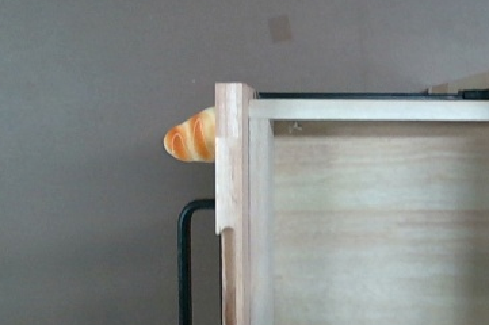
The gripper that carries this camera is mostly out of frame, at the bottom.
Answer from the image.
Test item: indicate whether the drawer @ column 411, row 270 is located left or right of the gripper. Right.
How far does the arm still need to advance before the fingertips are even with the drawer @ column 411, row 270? Roughly 25.0 cm.
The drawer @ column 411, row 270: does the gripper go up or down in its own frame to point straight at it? Down.
